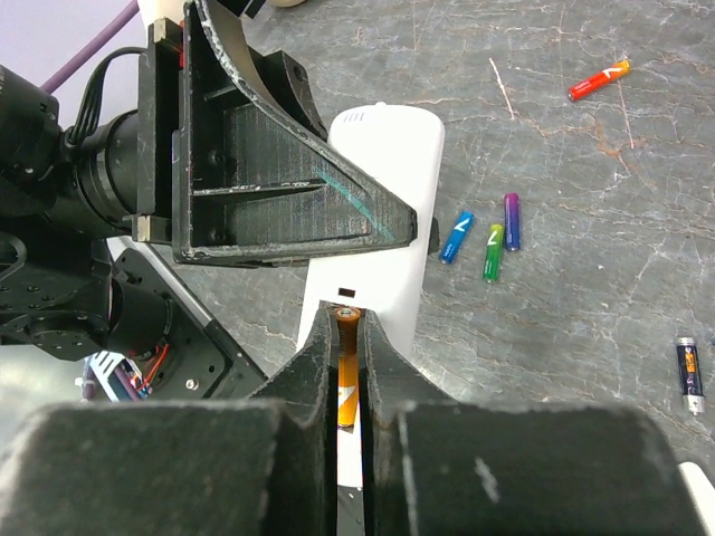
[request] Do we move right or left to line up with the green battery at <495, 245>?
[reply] right
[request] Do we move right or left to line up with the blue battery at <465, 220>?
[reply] right
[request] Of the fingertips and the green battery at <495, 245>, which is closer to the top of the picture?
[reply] the green battery at <495, 245>
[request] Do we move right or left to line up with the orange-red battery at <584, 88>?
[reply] right
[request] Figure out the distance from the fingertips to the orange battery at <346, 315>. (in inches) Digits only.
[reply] 0.2
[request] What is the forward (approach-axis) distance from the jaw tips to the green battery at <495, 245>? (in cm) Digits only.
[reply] 13.1
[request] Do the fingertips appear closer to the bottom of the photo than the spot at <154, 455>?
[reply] no
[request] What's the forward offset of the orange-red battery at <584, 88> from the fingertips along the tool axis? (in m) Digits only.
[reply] 0.230
